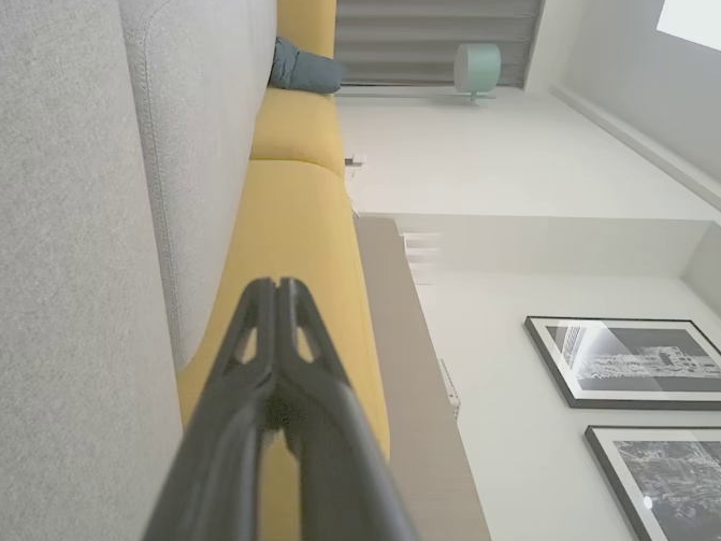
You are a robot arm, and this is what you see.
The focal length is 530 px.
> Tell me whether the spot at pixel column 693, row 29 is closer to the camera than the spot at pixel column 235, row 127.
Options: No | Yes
No
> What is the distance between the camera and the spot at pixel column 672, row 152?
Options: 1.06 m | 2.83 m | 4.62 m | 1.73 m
2.83 m
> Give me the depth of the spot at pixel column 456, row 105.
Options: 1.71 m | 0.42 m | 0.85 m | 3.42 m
3.42 m
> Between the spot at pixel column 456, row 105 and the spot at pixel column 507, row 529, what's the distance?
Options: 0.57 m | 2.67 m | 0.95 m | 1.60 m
2.67 m
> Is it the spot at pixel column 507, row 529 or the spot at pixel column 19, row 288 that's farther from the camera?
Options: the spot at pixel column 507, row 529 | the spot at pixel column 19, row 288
the spot at pixel column 507, row 529
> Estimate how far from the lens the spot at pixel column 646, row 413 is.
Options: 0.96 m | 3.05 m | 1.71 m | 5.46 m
1.71 m
